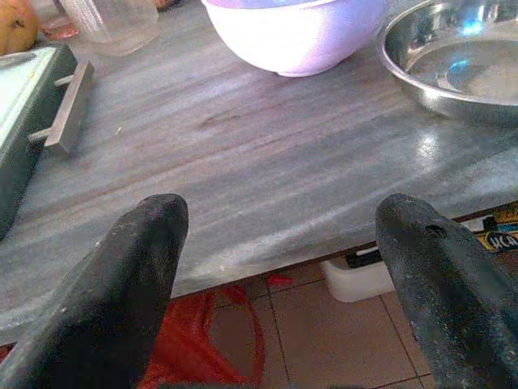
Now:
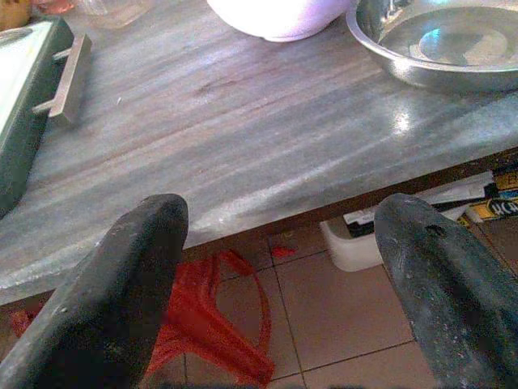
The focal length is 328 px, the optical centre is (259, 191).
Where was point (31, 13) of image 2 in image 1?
[36, 38]
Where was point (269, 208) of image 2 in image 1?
[274, 256]
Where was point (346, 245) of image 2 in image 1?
[345, 275]
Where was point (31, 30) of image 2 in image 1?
[34, 55]
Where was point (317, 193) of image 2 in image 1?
[325, 241]
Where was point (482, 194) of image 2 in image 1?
[481, 227]
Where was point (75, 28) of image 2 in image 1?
[79, 55]
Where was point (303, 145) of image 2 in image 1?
[309, 188]
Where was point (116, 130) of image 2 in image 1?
[114, 162]
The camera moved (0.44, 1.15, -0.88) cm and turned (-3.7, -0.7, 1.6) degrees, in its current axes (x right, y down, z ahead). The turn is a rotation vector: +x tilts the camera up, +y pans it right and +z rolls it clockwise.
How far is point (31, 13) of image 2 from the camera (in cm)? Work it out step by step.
Same point in image 1: (36, 38)
Lens distortion: small
Without the rotation = (36, 38) rotated by (3.7, 0.7, -1.6) degrees = (30, 19)
Shift in y = 19 − 13 = 6 px, too small to triangulate
Depth ≈ 42.0 cm
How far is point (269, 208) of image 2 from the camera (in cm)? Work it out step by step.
Same point in image 1: (274, 256)
Lens distortion: small
Without the rotation = (274, 256) rotated by (3.7, 0.7, -1.6) degrees = (279, 234)
Shift in y = 234 − 208 = 26 px
Pixels from centre = 234 − 191 = 43 px
Depth = (focal length × move down − pixels from centre × move ahead) / shift = (328 × 1.15 − 43 × (-0.88)) / 26 = (377.2 − (-37.84)) / 26 = 415.04 / 26 = 16.0 cm
